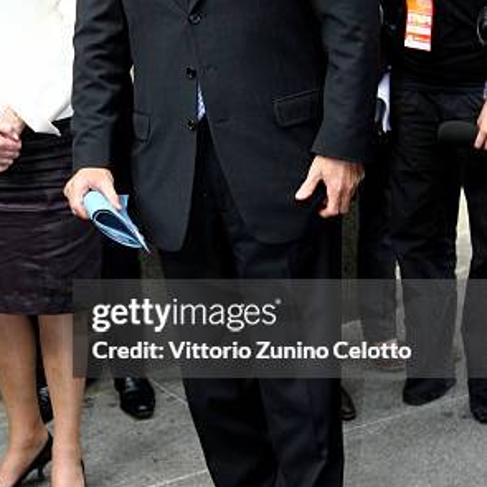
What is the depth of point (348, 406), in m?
4.68
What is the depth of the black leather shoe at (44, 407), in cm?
478.9
